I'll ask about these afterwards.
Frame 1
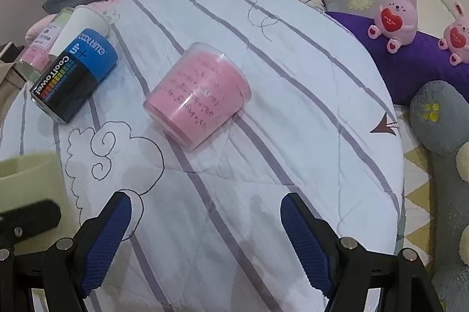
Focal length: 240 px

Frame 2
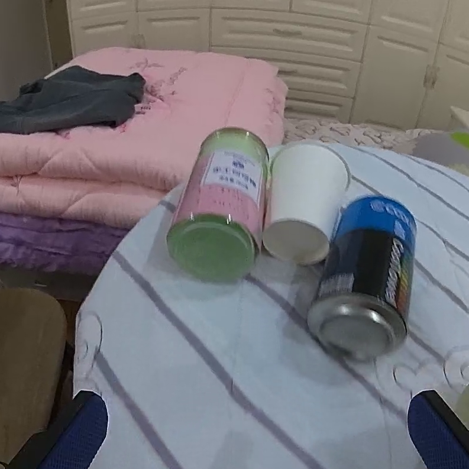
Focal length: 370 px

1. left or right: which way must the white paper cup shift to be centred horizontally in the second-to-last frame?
Right.
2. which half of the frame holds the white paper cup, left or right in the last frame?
Right.
